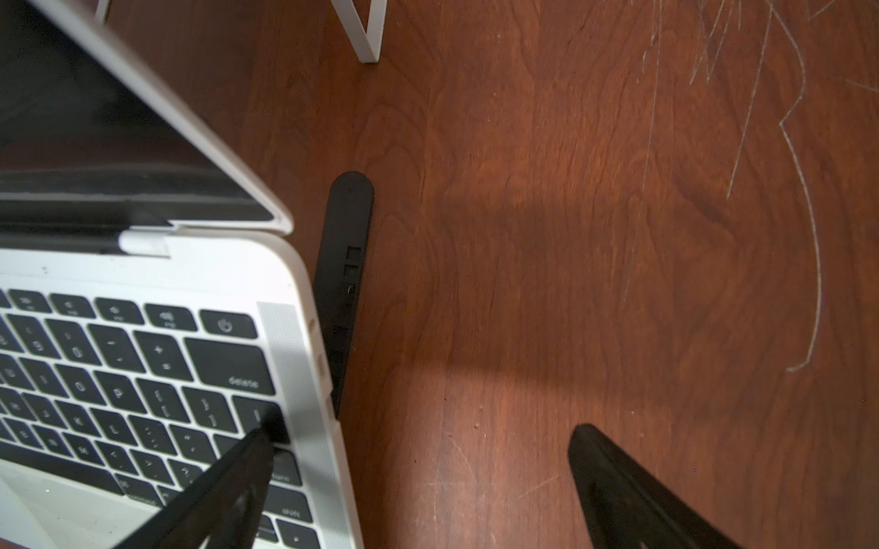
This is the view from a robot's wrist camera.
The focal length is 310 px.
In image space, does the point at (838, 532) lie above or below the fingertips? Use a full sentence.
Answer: The point at (838, 532) appears below the fingertips in the picture.
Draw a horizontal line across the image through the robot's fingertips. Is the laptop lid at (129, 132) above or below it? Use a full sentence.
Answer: In the image, the laptop lid at (129, 132) is above the robot's fingertips.
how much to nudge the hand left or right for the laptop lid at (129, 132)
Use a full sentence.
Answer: In the left-right direction, the laptop lid at (129, 132) is displaced from the claw by 5.3 cm to the left.
